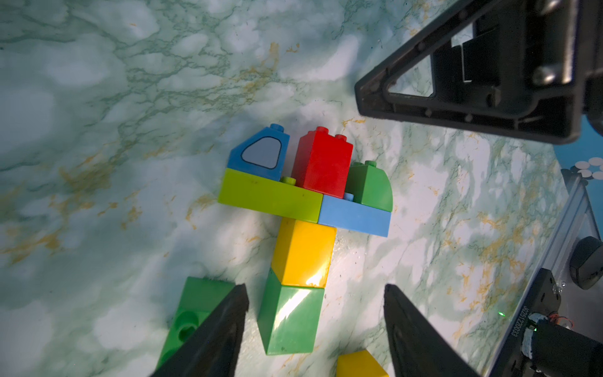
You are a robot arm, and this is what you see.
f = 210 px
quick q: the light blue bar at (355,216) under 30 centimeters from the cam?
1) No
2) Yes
2
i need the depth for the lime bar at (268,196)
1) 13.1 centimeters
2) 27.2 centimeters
1
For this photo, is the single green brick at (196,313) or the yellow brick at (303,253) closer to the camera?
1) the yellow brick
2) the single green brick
2
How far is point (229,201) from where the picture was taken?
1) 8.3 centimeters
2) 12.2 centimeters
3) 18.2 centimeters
2
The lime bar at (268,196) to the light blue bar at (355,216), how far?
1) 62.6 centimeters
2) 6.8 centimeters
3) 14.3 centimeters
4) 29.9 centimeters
2
